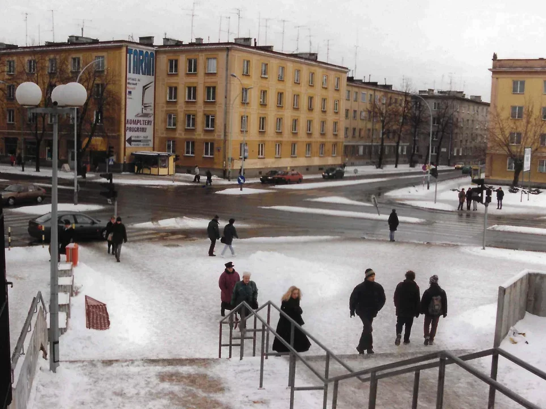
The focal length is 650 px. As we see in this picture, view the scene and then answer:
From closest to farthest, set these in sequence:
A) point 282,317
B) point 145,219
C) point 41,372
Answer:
1. point 41,372
2. point 282,317
3. point 145,219

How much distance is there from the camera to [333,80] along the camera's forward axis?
76.2 metres

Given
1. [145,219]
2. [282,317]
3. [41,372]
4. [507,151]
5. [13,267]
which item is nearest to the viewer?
[41,372]

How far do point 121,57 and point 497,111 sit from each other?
35585mm

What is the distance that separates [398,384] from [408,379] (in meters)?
0.18

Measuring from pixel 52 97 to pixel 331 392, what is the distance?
670 centimetres

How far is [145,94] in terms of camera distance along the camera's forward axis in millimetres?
62951

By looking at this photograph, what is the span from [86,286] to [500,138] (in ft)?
166

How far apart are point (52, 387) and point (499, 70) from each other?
59.8m

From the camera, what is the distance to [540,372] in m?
6.17

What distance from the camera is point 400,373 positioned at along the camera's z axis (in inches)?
273

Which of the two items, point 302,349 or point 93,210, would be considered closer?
point 302,349

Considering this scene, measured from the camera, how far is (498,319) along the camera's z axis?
483 inches

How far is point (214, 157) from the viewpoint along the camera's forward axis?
202 ft

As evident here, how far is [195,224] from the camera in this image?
30923 mm

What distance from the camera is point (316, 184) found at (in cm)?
5942

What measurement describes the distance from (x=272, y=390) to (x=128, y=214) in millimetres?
25580

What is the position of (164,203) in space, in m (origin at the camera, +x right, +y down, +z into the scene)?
(-6.50, -0.05, 38.91)

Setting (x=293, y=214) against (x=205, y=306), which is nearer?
(x=205, y=306)

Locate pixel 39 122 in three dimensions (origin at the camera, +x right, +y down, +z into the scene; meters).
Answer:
(-24.71, -8.64, 68.59)

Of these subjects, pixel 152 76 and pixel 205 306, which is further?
pixel 152 76

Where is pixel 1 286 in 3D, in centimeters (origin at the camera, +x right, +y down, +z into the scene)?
(-168, 51, 401)

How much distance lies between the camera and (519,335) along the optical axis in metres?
12.7
